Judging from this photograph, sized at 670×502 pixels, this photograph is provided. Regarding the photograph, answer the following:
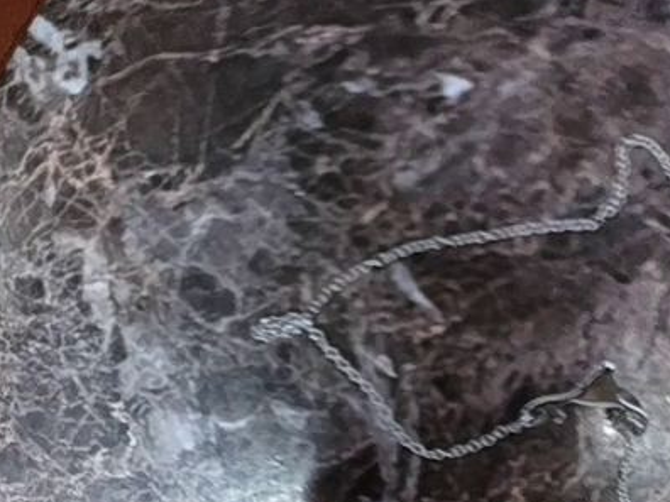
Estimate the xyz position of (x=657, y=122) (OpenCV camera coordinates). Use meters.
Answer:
(0.048, -0.020, 0.077)

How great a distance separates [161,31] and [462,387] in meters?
0.077

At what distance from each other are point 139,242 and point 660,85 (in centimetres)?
8.9

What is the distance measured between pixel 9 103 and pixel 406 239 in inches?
3.16

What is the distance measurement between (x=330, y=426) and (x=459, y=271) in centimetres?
3.4

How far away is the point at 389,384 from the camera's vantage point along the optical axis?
0.092 meters

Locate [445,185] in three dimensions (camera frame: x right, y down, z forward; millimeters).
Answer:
(16, -10, 85)

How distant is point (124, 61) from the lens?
0.304 ft

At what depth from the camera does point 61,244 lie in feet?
0.330

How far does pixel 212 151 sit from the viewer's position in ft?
0.301

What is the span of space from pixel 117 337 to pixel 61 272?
0.016 m

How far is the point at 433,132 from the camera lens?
84 millimetres

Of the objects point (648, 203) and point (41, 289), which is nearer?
point (648, 203)

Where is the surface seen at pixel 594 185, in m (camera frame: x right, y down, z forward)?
(0.039, -0.010, 0.080)

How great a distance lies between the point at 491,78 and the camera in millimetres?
81

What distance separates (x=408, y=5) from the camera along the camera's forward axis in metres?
0.082

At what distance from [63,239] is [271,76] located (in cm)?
4.9

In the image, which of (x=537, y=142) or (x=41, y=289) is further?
(x=41, y=289)

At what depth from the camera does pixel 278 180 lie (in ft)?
0.296

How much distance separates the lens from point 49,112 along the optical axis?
9.7cm
